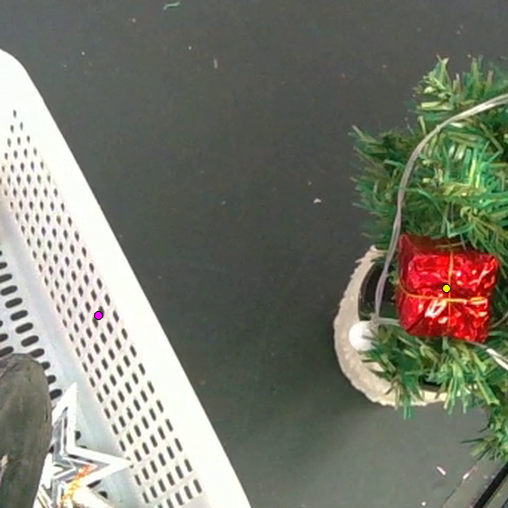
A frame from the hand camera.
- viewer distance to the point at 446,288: 22.7 centimetres.
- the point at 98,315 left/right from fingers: Left by 10.3 centimetres.
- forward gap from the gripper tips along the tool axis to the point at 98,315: 18.7 centimetres.
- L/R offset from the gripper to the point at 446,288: Right by 6.3 centimetres.
